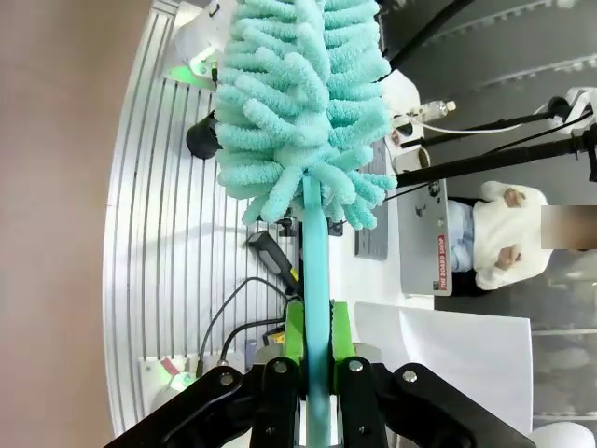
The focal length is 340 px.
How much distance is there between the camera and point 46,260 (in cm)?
36.1

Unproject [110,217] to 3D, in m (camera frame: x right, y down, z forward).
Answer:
(-0.353, -0.021, 0.564)

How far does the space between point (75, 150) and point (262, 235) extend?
454 millimetres

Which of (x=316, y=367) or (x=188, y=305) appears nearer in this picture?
(x=316, y=367)

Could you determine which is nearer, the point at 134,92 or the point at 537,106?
the point at 134,92

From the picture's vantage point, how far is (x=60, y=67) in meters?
0.378

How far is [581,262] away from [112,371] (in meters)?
2.552

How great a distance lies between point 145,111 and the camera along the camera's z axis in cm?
61.7

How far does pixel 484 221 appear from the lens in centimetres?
150.5

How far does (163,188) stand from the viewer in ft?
2.097

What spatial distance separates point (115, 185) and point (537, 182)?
7.861 ft

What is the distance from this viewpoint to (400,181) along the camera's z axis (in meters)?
0.420

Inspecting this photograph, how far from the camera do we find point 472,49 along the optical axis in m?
2.246

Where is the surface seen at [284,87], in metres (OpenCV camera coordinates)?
(-0.005, -0.050, 0.113)

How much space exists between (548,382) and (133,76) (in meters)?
2.783

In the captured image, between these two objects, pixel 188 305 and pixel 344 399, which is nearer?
pixel 344 399

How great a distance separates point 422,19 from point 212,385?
132.87 inches

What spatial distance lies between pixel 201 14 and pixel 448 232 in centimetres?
80.4

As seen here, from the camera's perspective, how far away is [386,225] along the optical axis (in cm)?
96.5

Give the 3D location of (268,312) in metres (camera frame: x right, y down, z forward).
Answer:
(-0.075, 0.197, 0.787)

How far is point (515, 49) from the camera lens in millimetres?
1957

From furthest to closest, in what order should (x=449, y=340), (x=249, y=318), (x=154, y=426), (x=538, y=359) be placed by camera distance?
1. (x=538, y=359)
2. (x=249, y=318)
3. (x=449, y=340)
4. (x=154, y=426)

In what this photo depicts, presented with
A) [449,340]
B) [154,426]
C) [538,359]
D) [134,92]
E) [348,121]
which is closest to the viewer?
[154,426]
